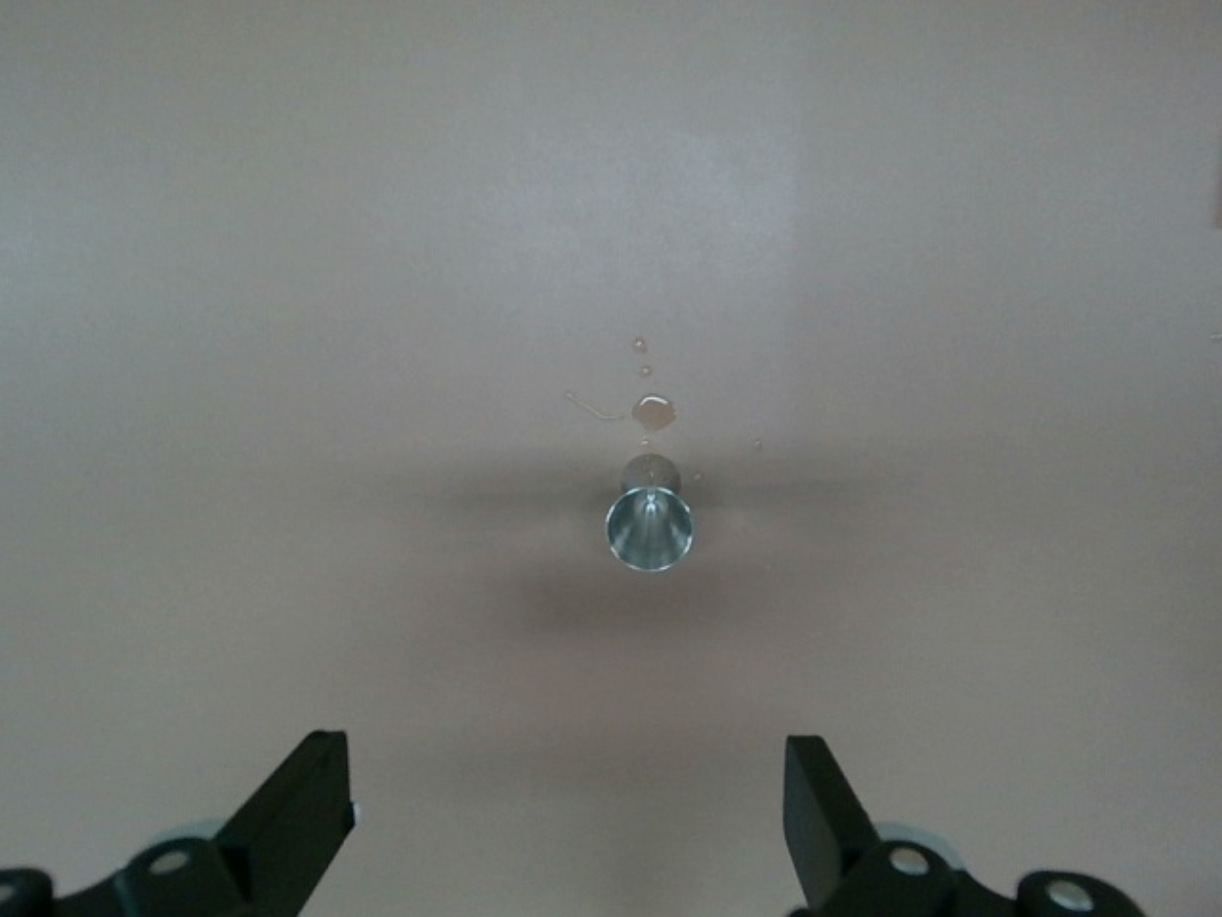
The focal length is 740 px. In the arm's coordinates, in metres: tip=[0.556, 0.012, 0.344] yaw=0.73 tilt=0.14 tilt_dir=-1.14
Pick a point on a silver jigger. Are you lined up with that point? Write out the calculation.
Silver jigger: pixel (652, 516)
Spot straight below the gripper: (624, 444)
Error right in the picture ≈ 0.018 m
Error up in the picture ≈ -0.023 m
Picture right, in the arm's axes = (cos(yaw), sin(yaw)) = (cos(0.73), sin(0.73)) = (0.745, 0.667)
Picture up, in the arm's axes = (-sin(yaw), cos(yaw)) = (-0.667, 0.745)
Move = error right × picture right + error up × picture up = 0.018 × (0.745, 0.667) + (-0.023) × (-0.667, 0.745) = (0.029, -0.005) m
New position = tip + move = (0.556, 0.012) + (0.029, -0.005) = (0.585, 0.007) m
Distance to move = √(0.029² + (-0.005)²) = 0.029 m
Lined up (within 0.02 m)? 0.029 ≥ 0.02, so no
